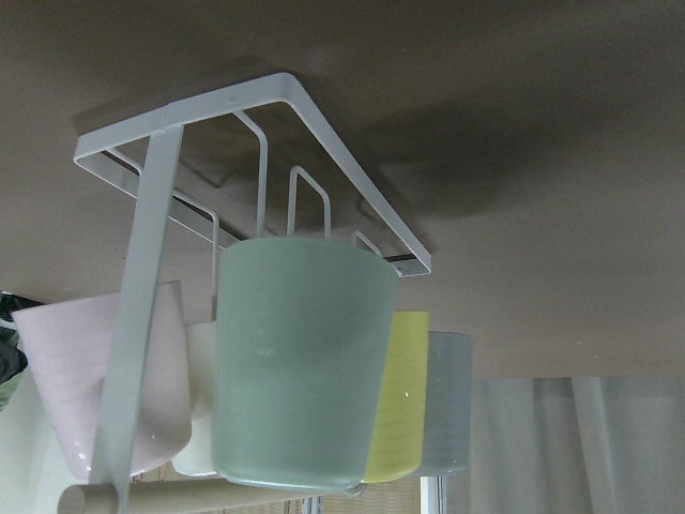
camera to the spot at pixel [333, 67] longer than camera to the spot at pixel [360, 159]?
no
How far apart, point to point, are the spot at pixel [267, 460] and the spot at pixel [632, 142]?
approx. 22.6 centimeters
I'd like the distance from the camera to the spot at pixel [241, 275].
approx. 18.2 centimeters
